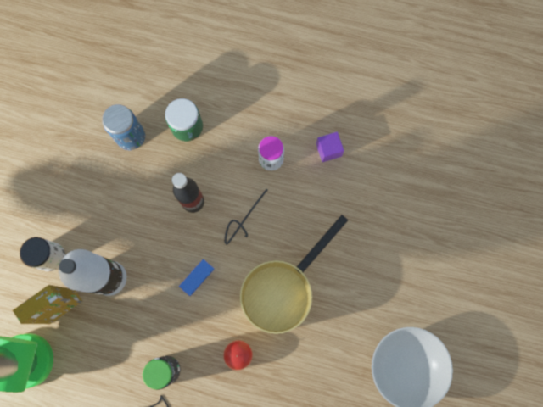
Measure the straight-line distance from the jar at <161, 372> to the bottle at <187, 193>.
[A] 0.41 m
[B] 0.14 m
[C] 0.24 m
[A]
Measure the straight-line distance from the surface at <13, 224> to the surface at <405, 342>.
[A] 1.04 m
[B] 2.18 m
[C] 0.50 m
[A]
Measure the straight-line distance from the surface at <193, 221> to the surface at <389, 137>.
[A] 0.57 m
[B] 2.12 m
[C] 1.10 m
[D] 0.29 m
[A]
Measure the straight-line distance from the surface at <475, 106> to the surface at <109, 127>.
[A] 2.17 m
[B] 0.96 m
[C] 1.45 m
[B]
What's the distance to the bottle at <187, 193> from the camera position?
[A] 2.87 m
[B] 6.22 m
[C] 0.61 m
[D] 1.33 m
[D]
